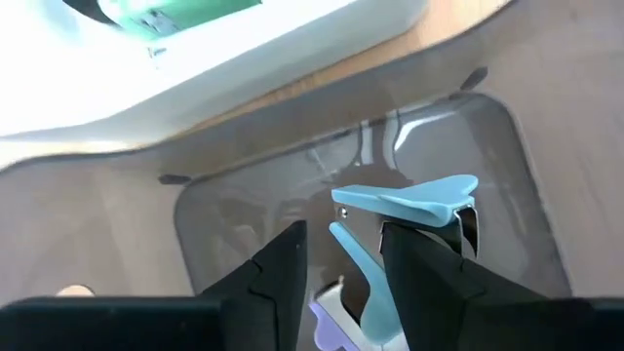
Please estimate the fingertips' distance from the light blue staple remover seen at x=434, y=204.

About 3.2 centimetres straight-line.

